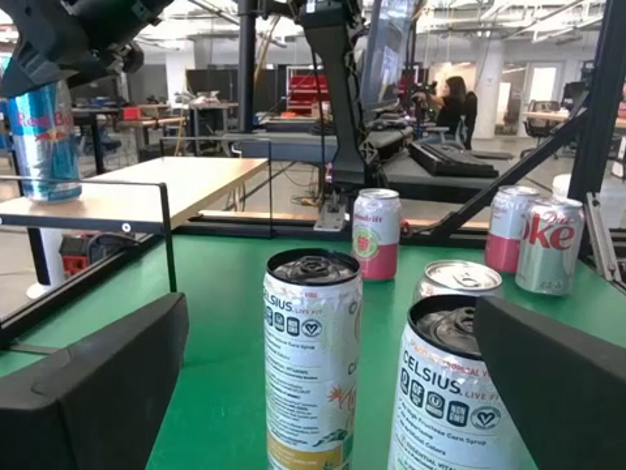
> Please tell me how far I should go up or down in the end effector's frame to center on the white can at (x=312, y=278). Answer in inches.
You'd move 1.6 in down.
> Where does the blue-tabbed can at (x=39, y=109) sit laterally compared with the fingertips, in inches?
From here, 10.0 in to the left.
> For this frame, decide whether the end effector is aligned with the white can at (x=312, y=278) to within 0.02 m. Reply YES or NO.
NO.
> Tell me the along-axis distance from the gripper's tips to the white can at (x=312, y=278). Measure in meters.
About 0.105 m along the axis.
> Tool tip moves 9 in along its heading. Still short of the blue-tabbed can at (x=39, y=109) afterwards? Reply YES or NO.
YES.
